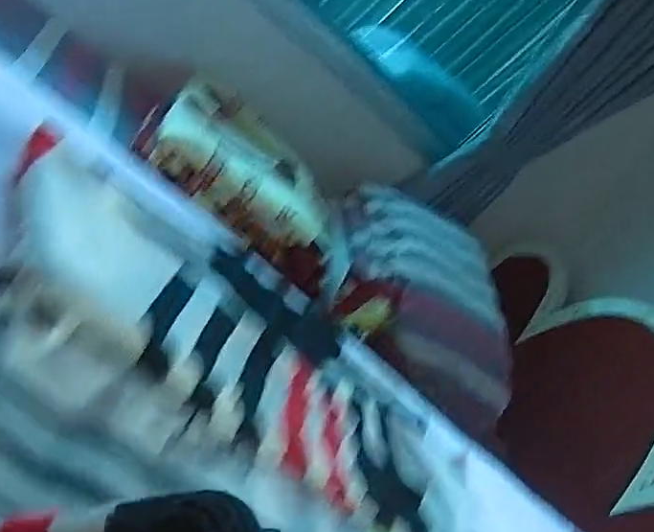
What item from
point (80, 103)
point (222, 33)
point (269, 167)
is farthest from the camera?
point (222, 33)

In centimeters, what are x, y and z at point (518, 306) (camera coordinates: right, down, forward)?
(61.4, 11.6, 221.8)

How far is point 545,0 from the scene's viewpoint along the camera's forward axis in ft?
7.262

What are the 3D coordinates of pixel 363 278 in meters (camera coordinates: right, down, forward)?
(0.087, 0.029, 1.708)

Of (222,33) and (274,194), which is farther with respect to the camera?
(222,33)

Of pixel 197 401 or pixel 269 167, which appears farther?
pixel 269 167

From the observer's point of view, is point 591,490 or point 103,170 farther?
point 591,490

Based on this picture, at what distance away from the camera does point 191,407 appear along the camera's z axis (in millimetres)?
381

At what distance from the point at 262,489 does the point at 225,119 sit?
1.402 m

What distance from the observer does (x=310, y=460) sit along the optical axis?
1.464 feet

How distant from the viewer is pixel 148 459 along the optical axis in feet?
1.050

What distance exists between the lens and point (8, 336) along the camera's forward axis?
0.297m

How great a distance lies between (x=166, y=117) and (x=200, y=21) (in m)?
0.561

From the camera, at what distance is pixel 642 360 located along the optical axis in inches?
69.57

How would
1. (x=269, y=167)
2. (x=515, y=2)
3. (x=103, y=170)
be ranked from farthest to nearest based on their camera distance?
(x=515, y=2) → (x=269, y=167) → (x=103, y=170)

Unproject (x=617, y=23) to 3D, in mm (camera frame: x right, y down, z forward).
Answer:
(920, -784, 2023)

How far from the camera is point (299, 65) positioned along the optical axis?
6.560 ft

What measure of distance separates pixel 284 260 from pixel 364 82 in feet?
2.704

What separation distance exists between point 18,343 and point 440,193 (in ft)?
6.605

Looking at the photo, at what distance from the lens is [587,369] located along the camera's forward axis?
6.174 feet

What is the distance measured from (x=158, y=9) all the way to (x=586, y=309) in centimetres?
147.4

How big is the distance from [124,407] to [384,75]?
197.8cm

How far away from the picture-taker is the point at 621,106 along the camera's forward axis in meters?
2.206
